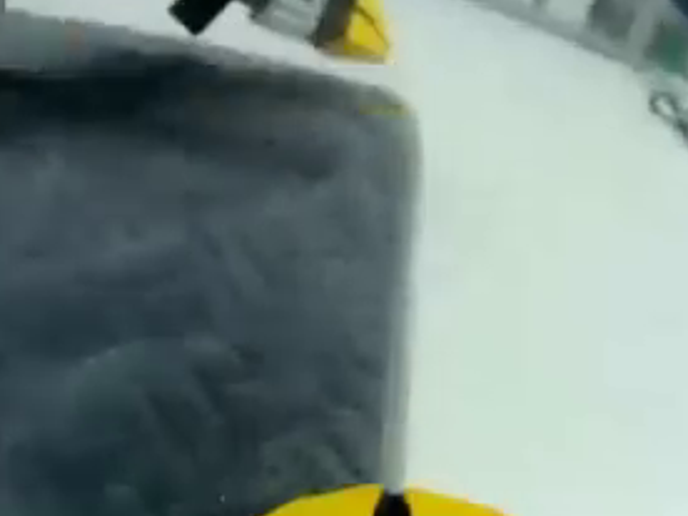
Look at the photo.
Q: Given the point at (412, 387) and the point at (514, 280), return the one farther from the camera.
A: the point at (514, 280)
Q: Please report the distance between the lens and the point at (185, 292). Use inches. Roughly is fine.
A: about 6 in
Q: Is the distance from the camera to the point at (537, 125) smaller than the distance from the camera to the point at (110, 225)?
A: no
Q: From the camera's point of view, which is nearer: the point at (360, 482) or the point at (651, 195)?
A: the point at (360, 482)
